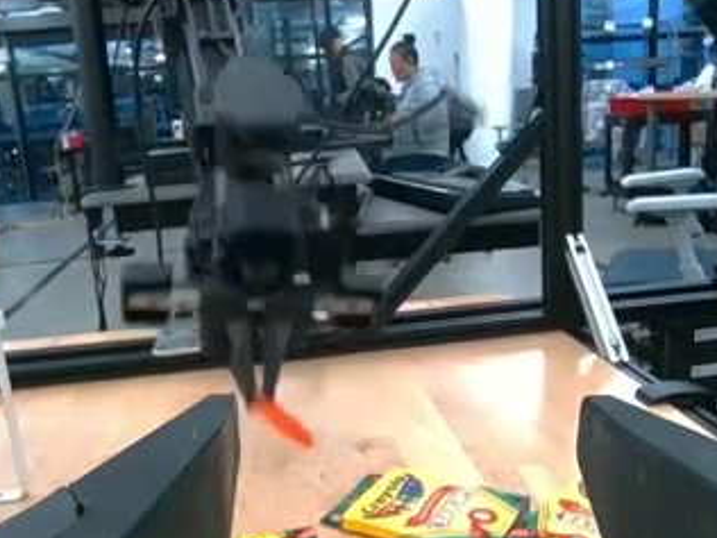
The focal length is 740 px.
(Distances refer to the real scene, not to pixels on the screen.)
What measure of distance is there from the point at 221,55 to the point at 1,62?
16.128 ft

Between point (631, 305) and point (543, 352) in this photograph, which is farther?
point (631, 305)

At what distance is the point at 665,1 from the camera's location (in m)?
4.627

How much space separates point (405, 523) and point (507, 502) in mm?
66

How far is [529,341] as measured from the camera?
772 mm

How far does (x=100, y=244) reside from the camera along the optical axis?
4.019 ft

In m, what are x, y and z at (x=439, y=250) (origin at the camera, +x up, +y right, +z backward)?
(0.019, 0.084, -0.775)

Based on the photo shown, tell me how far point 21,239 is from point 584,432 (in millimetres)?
5382

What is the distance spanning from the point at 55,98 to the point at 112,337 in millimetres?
4650

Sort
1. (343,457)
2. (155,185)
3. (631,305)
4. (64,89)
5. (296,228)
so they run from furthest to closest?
(64,89)
(155,185)
(631,305)
(343,457)
(296,228)

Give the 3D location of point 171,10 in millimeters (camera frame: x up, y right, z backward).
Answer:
(244, -177, -697)

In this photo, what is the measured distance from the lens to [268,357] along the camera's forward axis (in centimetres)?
48.6

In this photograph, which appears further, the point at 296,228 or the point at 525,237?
the point at 525,237

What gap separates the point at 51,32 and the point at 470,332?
492.2 cm

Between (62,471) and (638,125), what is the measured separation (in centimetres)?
422.2

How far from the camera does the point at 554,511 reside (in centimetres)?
44.3

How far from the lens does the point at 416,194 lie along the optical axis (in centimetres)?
129.1

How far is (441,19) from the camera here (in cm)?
426.9

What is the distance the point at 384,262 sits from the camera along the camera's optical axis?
3.912ft

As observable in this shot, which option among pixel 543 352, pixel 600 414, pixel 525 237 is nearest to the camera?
pixel 600 414

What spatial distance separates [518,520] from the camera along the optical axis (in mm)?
433

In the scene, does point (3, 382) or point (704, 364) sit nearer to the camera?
point (3, 382)

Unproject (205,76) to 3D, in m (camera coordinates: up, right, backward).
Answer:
(0.165, -0.132, -0.633)
